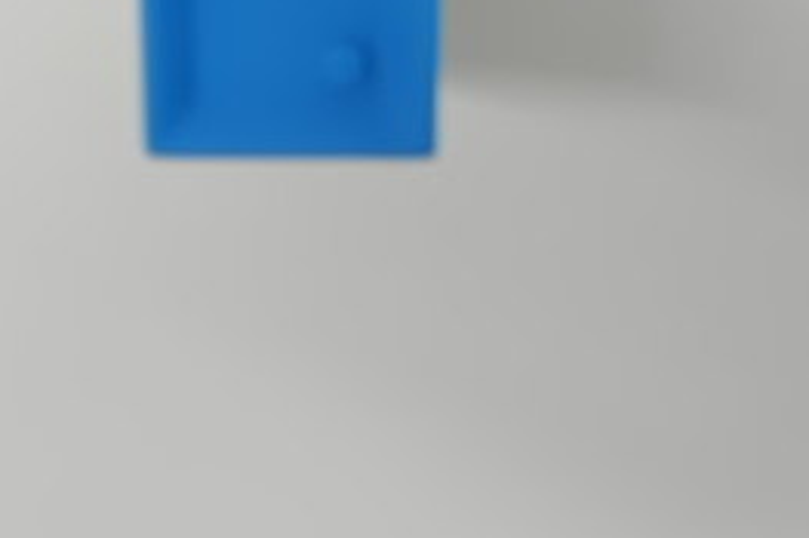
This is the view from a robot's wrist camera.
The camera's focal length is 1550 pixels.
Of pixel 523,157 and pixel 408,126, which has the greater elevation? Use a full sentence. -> The one that's higher is pixel 408,126.
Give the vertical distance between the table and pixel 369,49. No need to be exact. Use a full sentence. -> Pixel 369,49 is 98 mm above the table.
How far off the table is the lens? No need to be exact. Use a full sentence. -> The lens's height over the table is 365 mm.
